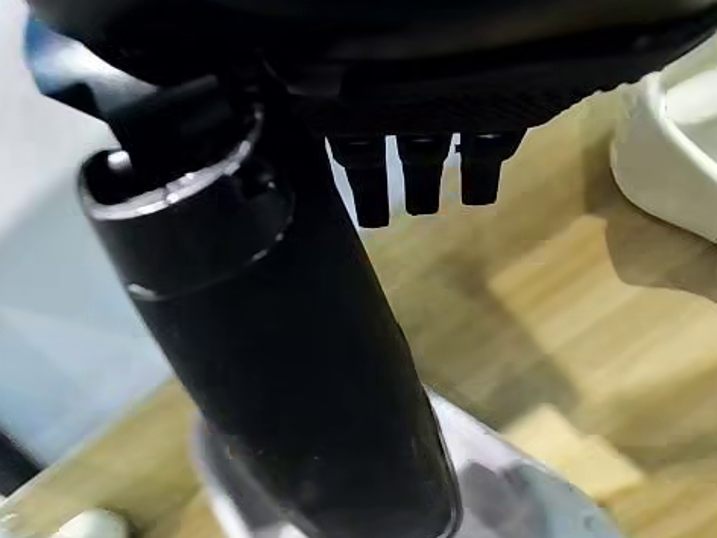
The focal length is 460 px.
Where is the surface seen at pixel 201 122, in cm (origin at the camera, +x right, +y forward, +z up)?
(-2.0, 5.8, 1.9)

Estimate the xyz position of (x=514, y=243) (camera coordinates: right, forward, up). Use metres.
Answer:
(0.093, 0.269, 0.015)

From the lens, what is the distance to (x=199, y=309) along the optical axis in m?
0.064

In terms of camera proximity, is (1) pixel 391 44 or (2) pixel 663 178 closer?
(1) pixel 391 44

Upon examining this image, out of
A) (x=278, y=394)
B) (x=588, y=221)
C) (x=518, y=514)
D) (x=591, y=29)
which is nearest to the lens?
(x=591, y=29)

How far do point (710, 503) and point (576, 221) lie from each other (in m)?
0.169

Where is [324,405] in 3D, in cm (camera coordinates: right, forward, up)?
(-0.6, 7.6, -2.2)

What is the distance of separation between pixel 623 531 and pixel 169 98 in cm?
14.3

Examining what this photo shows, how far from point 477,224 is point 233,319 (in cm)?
22.6

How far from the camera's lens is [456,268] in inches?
10.84

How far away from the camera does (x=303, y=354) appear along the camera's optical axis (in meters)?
0.071

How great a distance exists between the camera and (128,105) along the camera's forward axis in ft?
0.188

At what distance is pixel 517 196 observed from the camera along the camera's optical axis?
26.4 cm

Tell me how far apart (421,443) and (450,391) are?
0.147 metres

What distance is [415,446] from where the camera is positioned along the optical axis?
0.293ft

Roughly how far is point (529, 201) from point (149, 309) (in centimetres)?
24.0

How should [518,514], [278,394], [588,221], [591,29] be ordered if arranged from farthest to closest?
[588,221]
[518,514]
[278,394]
[591,29]

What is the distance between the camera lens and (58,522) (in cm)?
32.0

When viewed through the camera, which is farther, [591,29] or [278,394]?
[278,394]

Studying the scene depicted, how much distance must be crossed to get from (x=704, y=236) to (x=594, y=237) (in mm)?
74

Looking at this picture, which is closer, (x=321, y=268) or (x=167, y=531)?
(x=321, y=268)

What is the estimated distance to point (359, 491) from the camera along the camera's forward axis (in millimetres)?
87

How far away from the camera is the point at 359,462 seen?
0.277ft
